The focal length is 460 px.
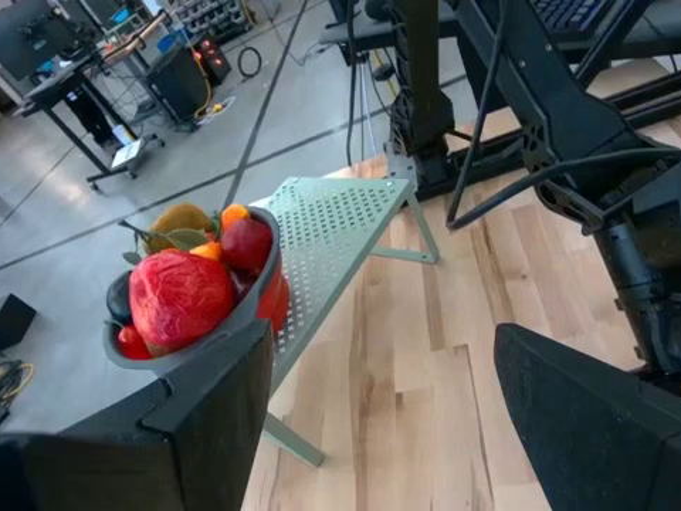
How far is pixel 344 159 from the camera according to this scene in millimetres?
2764

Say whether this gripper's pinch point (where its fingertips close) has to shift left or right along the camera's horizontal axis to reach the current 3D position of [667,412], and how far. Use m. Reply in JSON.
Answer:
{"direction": "right", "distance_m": 0.036}

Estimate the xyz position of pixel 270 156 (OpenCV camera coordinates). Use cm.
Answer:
(-49.5, -69.3, 324.4)

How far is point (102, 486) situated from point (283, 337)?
0.41m

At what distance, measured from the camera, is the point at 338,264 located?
0.49 m

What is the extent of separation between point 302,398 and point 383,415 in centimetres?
11.5

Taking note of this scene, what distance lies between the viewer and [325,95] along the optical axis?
3.56m

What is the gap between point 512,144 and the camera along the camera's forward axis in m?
0.69

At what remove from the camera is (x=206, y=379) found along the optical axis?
7.4 cm

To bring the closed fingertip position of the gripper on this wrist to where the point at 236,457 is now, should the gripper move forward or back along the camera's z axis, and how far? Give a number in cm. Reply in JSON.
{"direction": "back", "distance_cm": 2.9}

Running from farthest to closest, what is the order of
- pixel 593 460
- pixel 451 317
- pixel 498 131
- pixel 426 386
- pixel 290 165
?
pixel 290 165
pixel 498 131
pixel 451 317
pixel 426 386
pixel 593 460

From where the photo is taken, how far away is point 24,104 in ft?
11.21

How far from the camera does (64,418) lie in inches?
87.50

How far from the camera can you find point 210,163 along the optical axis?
3.63m

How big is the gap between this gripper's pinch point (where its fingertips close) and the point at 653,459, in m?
0.06

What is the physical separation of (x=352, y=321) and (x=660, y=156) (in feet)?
1.31

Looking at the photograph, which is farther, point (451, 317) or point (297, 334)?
point (451, 317)

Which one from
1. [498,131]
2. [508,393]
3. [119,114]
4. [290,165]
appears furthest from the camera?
[119,114]

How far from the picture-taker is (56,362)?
2607 millimetres

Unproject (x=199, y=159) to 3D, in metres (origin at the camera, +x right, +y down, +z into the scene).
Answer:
(-1.161, -0.786, 3.784)

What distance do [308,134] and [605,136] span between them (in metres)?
3.02

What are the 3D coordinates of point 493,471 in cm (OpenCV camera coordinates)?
(13.7, 19.4, 40.7)

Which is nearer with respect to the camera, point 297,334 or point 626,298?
point 626,298

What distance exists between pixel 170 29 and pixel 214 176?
2.23 meters

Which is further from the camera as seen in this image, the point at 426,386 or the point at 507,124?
the point at 507,124

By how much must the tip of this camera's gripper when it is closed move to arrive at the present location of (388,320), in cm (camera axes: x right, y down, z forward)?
(5.0, 6.3, 47.8)

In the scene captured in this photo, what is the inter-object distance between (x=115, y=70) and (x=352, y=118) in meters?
3.13
